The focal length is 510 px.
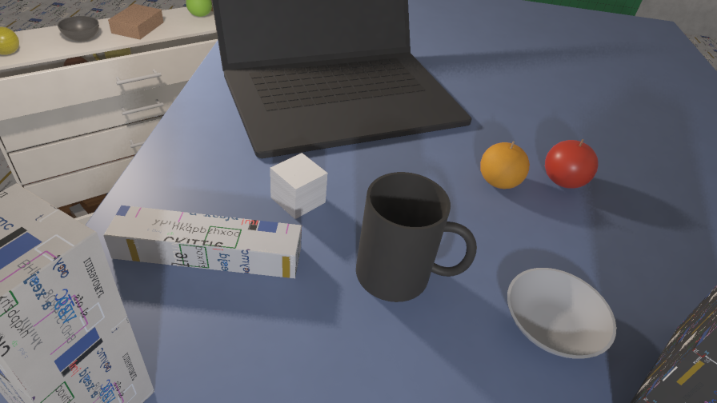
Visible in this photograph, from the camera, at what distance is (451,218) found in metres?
0.630

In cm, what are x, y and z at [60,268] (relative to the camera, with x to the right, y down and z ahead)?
(-16.9, 3.8, 28.8)

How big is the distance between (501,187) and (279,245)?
310 millimetres

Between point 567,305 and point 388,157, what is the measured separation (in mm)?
301

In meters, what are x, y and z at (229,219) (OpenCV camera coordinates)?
(-0.138, 0.019, 0.541)

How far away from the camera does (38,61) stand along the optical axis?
4.497ft

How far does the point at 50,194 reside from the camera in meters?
1.613

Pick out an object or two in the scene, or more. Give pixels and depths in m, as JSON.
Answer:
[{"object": "laptop", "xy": [326, 73], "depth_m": 0.836}, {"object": "cube", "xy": [298, 185], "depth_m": 0.576}, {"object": "mug", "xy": [406, 249], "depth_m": 0.473}, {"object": "box", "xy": [204, 241], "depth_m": 0.514}]

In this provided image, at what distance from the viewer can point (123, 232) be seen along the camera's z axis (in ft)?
1.684

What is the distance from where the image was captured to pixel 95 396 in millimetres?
365

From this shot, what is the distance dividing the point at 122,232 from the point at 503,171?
17.62 inches

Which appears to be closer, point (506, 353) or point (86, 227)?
point (86, 227)

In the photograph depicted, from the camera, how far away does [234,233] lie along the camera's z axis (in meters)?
0.526

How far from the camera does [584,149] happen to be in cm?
66.3

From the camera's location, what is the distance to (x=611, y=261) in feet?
1.977

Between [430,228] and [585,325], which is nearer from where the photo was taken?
[430,228]

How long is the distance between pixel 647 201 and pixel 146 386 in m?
0.652

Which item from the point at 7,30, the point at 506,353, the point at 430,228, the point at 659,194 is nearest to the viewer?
the point at 430,228
